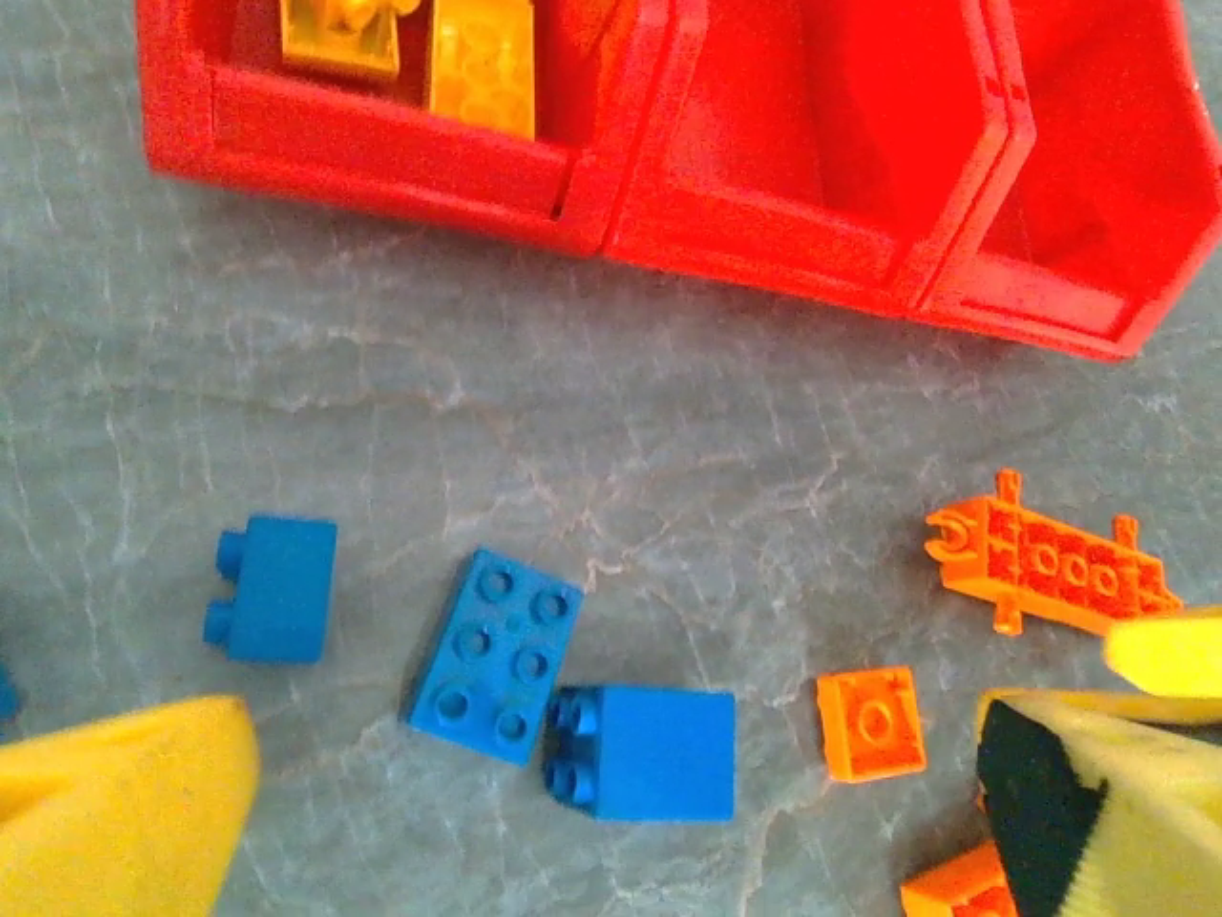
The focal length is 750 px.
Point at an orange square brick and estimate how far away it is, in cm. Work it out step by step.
Location: (867, 707)
Edge pixels: (863, 671), (879, 779)
Apparent span = √((879 - 863)² + (779 - 671)²) = 109 px
Actual span ≈ 3.3 cm
Distance = focal length × actual span / apparent span = 750 × 3.3 / 109 = 22.7 cm
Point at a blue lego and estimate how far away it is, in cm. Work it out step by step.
Location: (485, 688)
Edge pixels: (464, 746), (531, 567)
Apparent span = √((531 - 464)² + (746 - 567)²) = 191 px
Actual span ≈ 4.7 cm
Distance = focal length × actual span / apparent span = 750 × 4.7 / 191 = 18.5 cm
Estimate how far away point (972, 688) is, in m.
0.275
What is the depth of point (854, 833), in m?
0.240
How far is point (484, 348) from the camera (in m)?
0.234
